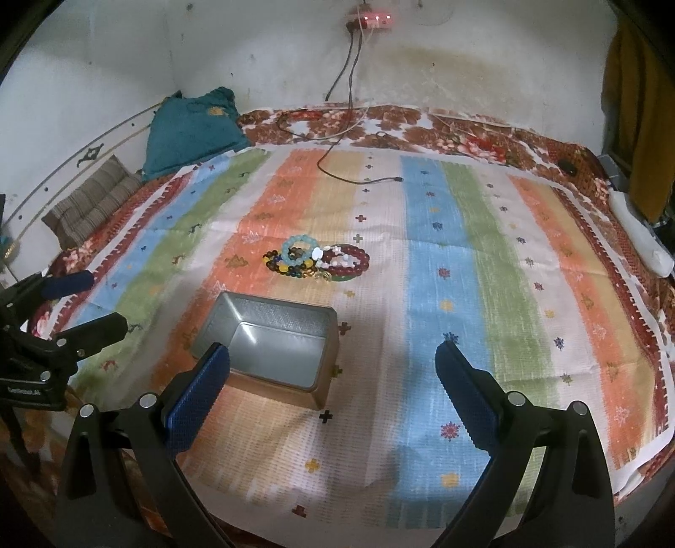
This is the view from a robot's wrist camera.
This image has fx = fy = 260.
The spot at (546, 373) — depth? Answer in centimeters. 24.6 cm.
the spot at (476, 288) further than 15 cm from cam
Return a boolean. True
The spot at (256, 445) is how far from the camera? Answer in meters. Maybe 0.218 m.
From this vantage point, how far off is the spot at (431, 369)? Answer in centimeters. The depth is 27.4 cm.
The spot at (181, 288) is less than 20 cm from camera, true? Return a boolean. False
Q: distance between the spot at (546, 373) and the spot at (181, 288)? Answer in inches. It's about 22.1 in.
